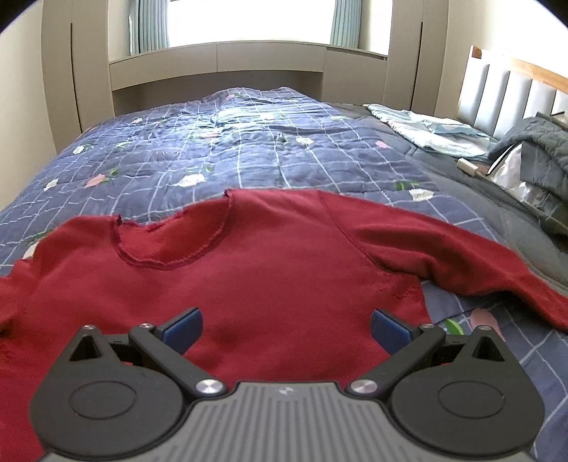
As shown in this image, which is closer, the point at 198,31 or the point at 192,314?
the point at 192,314

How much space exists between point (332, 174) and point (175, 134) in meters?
0.457

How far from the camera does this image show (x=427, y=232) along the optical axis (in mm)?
243

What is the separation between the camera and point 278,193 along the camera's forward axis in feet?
1.029

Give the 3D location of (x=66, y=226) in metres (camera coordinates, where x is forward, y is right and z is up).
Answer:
(0.238, -0.272, 0.024)

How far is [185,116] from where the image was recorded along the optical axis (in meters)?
0.759

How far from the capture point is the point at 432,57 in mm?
1392

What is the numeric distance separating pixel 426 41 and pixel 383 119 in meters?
1.286

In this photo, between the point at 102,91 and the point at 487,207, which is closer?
the point at 487,207

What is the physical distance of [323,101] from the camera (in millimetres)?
1534

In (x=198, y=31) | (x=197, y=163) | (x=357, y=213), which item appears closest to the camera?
(x=357, y=213)

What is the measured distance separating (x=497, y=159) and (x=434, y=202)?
21.08 inches

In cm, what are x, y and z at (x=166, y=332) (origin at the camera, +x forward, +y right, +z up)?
(9.8, -5.1, -3.6)

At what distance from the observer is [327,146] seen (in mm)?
506

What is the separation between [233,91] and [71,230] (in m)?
0.925

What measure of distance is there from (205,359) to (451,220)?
33.4cm

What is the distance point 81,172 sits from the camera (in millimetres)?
436

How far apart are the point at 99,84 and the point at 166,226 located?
1.610 meters

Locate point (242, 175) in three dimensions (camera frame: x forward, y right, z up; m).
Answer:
(0.378, -0.067, 0.105)

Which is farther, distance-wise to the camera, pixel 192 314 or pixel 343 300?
pixel 343 300

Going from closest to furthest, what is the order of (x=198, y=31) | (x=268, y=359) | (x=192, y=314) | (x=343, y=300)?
(x=192, y=314)
(x=268, y=359)
(x=343, y=300)
(x=198, y=31)

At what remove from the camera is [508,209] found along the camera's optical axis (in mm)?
444

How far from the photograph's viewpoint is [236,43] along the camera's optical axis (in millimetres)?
1189
